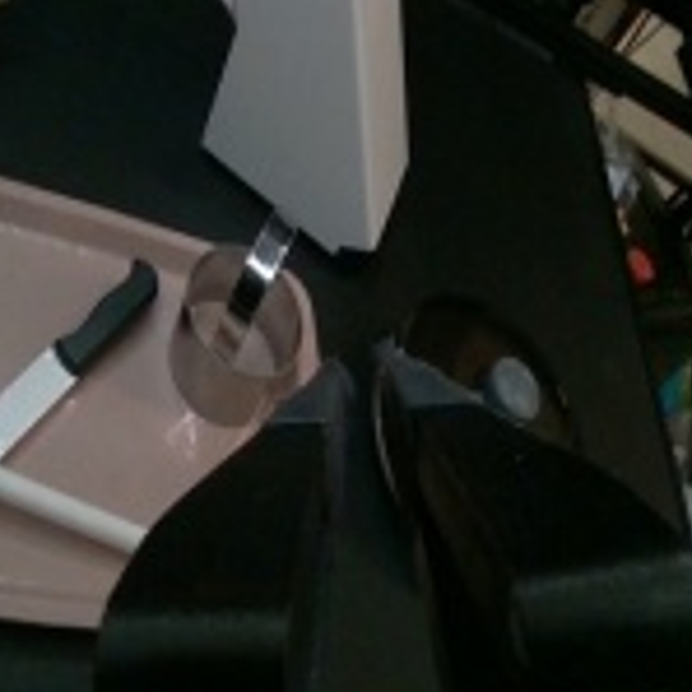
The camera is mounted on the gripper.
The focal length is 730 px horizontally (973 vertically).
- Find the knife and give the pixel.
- [16, 424]
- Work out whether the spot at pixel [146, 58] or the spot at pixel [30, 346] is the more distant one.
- The spot at pixel [146, 58]
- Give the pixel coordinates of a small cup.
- [243, 369]
